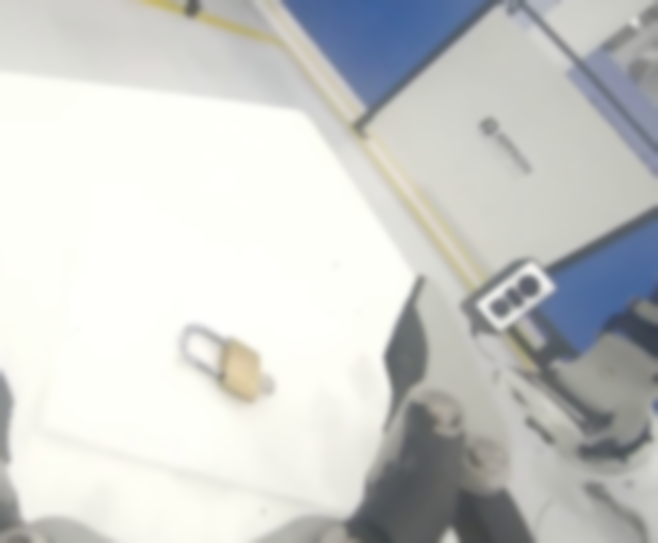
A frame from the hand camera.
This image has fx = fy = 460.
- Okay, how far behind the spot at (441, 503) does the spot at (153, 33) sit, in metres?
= 1.94
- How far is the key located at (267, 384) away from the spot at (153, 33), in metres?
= 2.16
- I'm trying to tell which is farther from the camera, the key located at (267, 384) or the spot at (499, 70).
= spot at (499, 70)
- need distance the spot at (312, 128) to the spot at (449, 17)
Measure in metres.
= 2.60
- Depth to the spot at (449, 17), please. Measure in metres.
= 2.95
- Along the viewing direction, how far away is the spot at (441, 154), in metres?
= 3.18
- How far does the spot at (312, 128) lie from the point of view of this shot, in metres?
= 0.80
